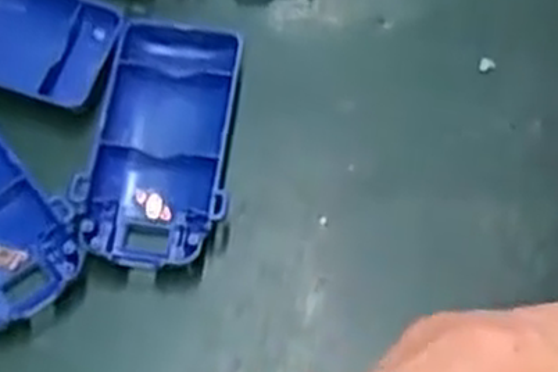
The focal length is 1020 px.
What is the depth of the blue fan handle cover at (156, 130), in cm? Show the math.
Edges: (169, 23), (138, 269)
Real size: about 8.8 cm
Size in the image = sqrt((169 - 138)^2 + (269 - 23)^2) = 248 px
Distance from the camera = focal length * real size / size in the image = 1020 * 8.8 / 248 = 36.2 cm
